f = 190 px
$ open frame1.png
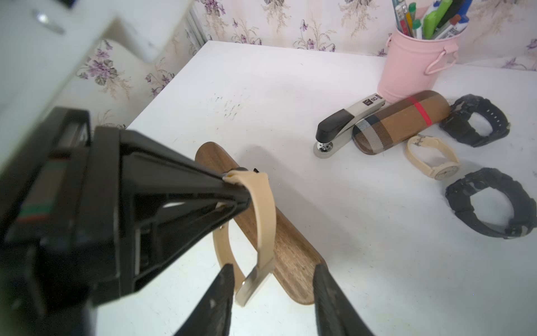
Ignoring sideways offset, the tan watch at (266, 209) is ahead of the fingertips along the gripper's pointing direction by 2 cm.
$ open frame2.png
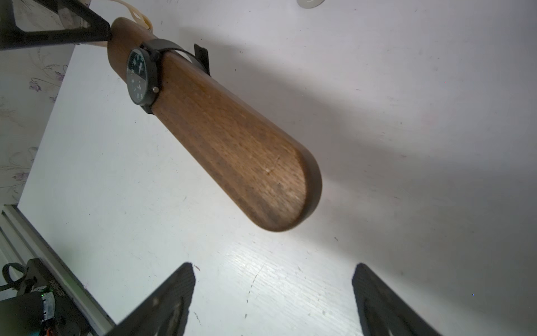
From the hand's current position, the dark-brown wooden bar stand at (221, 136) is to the left.
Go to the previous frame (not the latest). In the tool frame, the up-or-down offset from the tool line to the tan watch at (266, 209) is 2 cm up.
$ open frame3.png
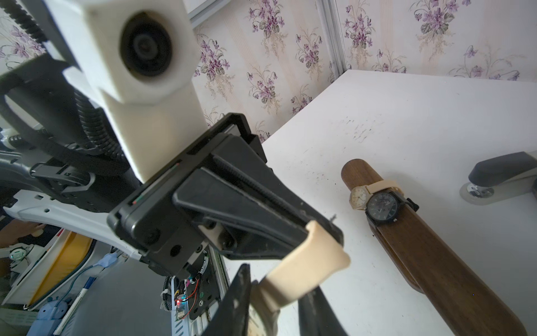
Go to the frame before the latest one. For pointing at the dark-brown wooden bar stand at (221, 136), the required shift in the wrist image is up.
